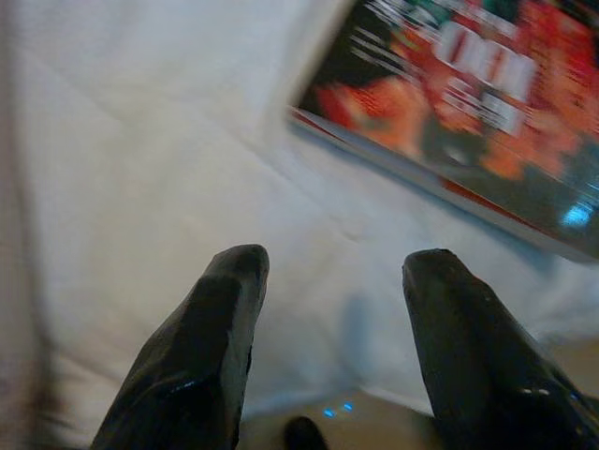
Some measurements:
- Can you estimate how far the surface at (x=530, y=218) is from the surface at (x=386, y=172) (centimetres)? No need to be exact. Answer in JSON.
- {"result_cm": 6}
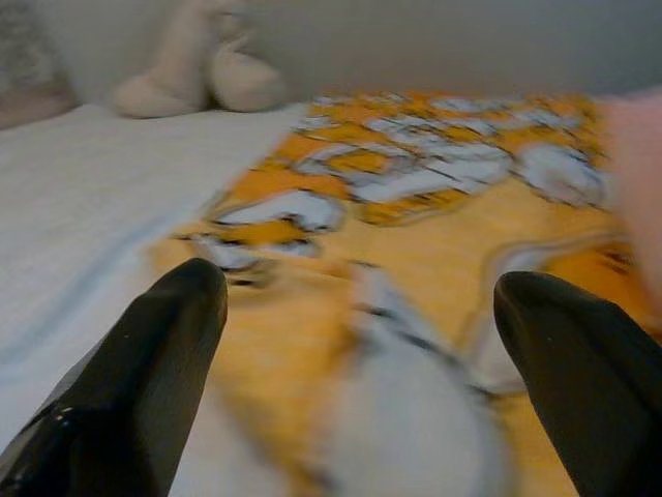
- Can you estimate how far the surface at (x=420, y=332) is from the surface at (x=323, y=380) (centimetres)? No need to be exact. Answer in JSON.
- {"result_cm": 6}
